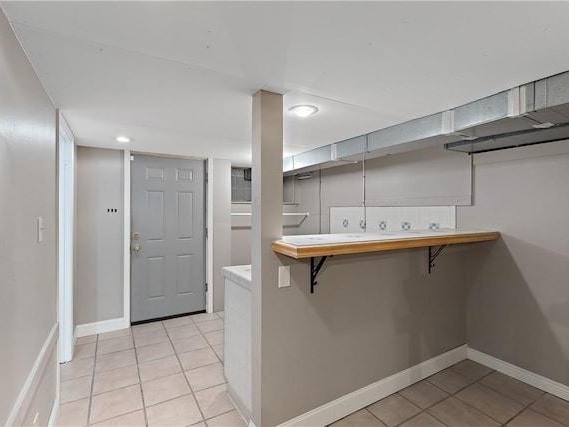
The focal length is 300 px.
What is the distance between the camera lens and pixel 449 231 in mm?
2569

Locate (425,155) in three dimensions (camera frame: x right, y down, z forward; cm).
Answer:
(141, -58, 306)

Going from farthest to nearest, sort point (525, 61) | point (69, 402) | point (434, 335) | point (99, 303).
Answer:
point (99, 303) > point (434, 335) > point (69, 402) > point (525, 61)

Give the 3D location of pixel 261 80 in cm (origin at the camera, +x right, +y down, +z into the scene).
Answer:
(-13, -72, 164)

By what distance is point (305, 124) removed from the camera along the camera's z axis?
8.17 feet

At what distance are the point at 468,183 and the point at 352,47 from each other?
2.04m

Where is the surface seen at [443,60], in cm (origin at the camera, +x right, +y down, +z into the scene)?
(76, -73, 146)

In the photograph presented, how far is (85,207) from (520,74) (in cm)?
391

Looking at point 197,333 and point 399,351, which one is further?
point 197,333

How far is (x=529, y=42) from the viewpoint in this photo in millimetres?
1295

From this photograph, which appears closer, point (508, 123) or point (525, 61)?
point (525, 61)

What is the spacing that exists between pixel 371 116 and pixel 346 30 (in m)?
1.17

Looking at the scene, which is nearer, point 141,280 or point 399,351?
point 399,351

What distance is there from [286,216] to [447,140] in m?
2.83

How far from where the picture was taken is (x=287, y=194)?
17.3ft

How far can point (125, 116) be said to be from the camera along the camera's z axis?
7.35 feet

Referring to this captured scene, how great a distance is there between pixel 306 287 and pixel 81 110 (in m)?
1.98

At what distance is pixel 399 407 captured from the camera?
2164mm

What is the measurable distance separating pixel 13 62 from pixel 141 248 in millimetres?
2788

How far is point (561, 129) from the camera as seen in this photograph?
2.01 m

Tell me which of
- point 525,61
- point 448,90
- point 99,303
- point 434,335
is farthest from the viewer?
point 99,303

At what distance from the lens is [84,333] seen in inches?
131

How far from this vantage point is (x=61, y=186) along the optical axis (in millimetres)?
2738
